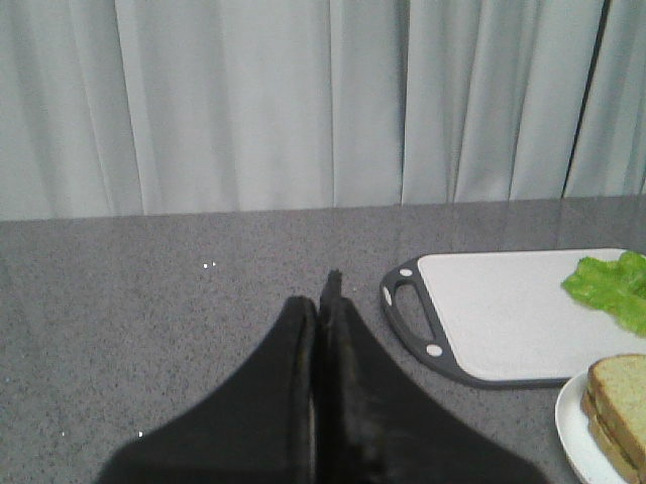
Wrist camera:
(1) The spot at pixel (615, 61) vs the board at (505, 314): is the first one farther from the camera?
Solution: yes
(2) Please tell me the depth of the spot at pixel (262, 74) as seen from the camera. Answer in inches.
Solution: 28.9 inches
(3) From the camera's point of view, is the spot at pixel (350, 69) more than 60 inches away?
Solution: no
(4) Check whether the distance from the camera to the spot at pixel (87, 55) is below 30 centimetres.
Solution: no
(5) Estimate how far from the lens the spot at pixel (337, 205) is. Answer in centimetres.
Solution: 83.9 centimetres
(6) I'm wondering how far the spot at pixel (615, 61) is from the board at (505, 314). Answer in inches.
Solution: 18.5 inches
